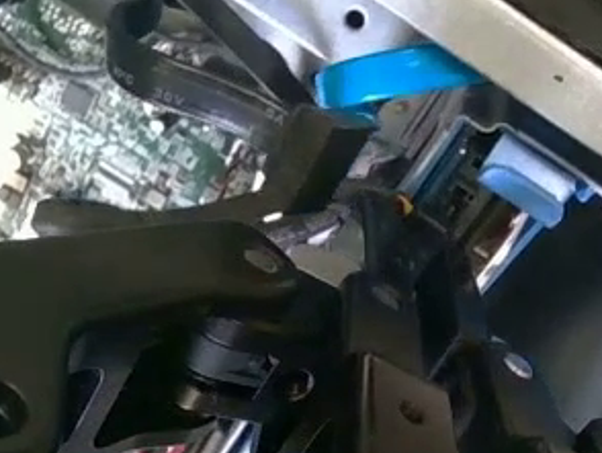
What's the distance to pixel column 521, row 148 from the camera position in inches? ~5.7 inches.
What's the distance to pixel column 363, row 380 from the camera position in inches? ~3.7 inches.
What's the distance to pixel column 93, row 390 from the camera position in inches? ~3.7 inches.
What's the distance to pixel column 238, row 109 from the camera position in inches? ~7.6 inches.
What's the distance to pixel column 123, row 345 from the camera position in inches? ~3.7 inches.
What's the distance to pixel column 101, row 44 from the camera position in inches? ~12.1 inches.
